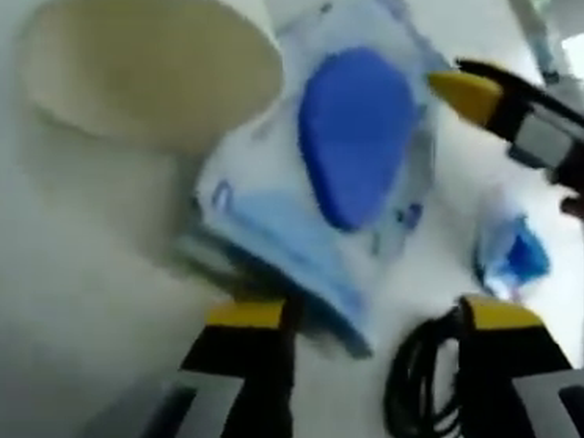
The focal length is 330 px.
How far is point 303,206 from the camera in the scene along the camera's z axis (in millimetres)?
137

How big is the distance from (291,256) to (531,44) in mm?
3172

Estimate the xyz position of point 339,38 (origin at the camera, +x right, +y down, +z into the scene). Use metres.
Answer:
(0.022, -0.093, 0.153)

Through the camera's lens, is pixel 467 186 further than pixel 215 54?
Yes

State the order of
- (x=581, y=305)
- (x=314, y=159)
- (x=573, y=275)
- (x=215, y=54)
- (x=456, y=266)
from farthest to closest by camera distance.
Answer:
(x=581, y=305)
(x=573, y=275)
(x=456, y=266)
(x=314, y=159)
(x=215, y=54)

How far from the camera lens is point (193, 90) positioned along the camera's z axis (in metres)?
0.079

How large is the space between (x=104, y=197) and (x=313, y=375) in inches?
4.44

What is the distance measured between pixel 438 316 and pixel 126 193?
0.208 metres

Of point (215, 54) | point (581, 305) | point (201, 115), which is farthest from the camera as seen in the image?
point (581, 305)

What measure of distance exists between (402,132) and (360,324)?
0.376ft

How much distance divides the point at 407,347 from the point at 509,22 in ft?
2.806

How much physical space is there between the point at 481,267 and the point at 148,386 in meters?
0.272

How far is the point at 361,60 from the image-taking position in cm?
16.3

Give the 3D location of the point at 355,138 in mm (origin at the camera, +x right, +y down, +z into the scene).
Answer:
(31, -39, 157)

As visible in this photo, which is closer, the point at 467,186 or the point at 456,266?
the point at 456,266

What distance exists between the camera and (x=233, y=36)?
60mm

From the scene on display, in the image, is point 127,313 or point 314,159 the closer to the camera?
point 127,313

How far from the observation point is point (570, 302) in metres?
0.731

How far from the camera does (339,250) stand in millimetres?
148

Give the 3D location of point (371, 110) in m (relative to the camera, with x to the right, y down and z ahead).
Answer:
(0.041, -0.057, 0.166)

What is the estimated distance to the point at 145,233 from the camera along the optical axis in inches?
4.18

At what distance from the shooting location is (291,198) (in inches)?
5.26

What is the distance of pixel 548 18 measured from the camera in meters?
2.162
